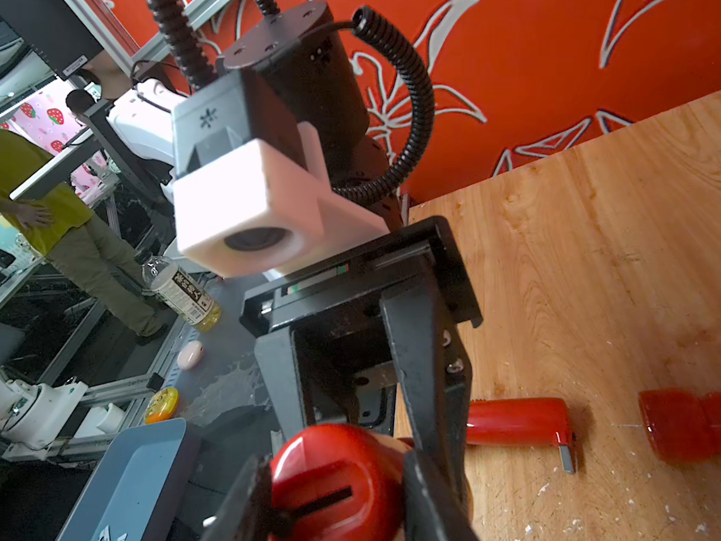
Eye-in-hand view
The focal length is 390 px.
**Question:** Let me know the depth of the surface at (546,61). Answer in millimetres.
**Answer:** The depth is 571mm.

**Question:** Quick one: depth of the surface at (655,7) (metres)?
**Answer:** The camera is 0.518m from the surface at (655,7).

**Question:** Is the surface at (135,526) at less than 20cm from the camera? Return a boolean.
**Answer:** False

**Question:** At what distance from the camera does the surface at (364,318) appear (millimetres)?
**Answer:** Roughly 161mm.

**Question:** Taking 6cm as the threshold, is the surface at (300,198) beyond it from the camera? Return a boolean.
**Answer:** True

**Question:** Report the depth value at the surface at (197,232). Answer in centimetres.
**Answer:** I'd say 9.5cm.

